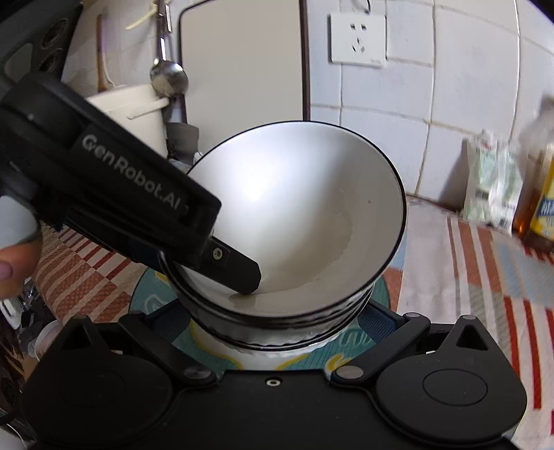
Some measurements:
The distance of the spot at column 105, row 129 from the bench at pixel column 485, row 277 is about 14.0 inches.
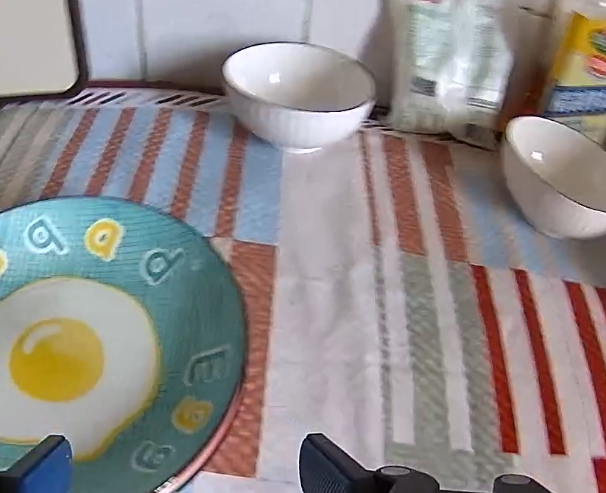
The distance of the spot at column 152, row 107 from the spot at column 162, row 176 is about 4.0 inches.
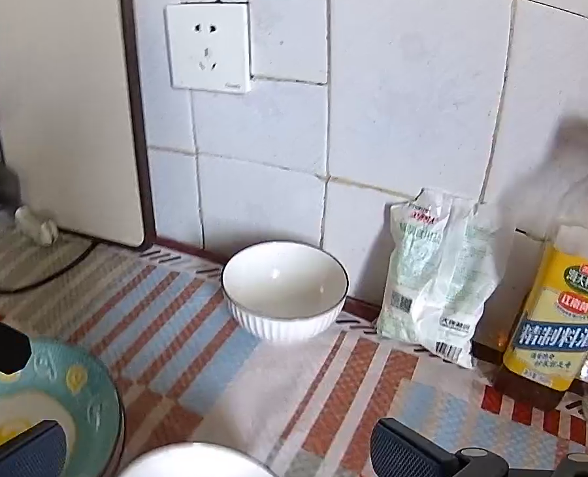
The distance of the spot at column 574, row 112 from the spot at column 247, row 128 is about 12.1 inches.
